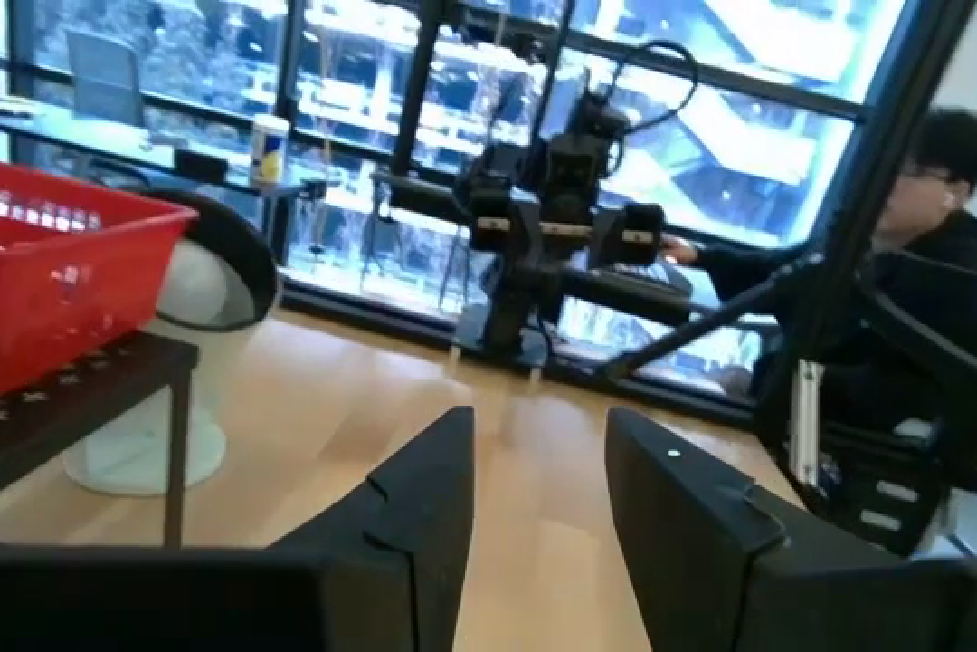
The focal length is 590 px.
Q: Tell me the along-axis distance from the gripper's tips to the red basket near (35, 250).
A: 8.2 cm.
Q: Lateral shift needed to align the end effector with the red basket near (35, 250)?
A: Left by 15.1 cm.
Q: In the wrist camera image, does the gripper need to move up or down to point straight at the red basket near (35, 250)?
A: Up.
